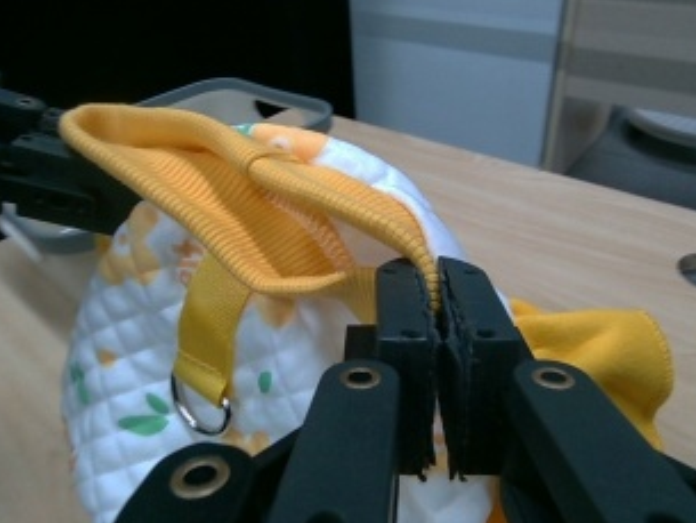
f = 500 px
Q: As seen in the photo, which lies farther from the camera: the point at (692, 236) or the point at (354, 46)? Use a full sentence.
A: Of the point at (692, 236) and the point at (354, 46), the one farther from the camera is the point at (354, 46).
Q: At what distance from the camera does the point at (423, 42) appear? Use a full sentence.
A: The camera sees the point at (423, 42) at a depth of 136.5 centimeters.
Q: Do you think the point at (644, 142) or the point at (608, 414) is closer to the camera? Use a full sentence.
A: Between the point at (644, 142) and the point at (608, 414), the one that comes first in depth is the point at (608, 414).
Q: Which one's further back, the point at (92, 247) or the point at (345, 389)? Use a full sentence.
A: Out of the point at (92, 247) and the point at (345, 389), the one further from the camera is the point at (92, 247).
Q: How far apart are the point at (692, 236) and the point at (345, 389) in real space, point to point? Use a full sentence.
A: The distance of the point at (692, 236) from the point at (345, 389) is about 43.7 centimeters.
Q: how far between the point at (608, 414) and the point at (354, 46)
Use a full sentence.
A: The straight-line distance between the point at (608, 414) and the point at (354, 46) is 154.9 centimeters.
